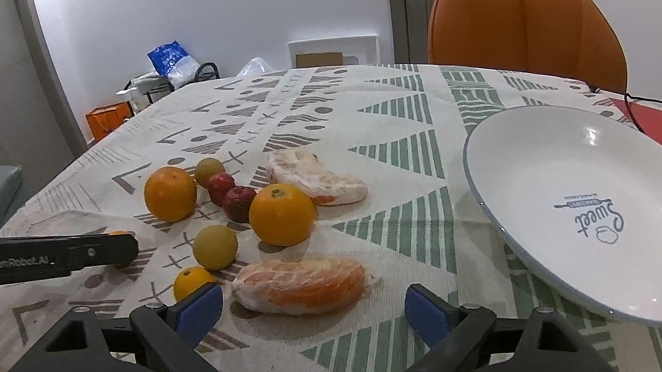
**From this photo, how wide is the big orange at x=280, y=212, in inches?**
1.5 inches

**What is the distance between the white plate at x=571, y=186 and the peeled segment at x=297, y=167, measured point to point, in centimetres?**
20.1 centimetres

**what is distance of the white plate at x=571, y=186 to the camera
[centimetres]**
19.0 centimetres

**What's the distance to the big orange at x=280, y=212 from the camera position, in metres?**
0.189 metres

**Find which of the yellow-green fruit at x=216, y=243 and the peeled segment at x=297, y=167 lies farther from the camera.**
the peeled segment

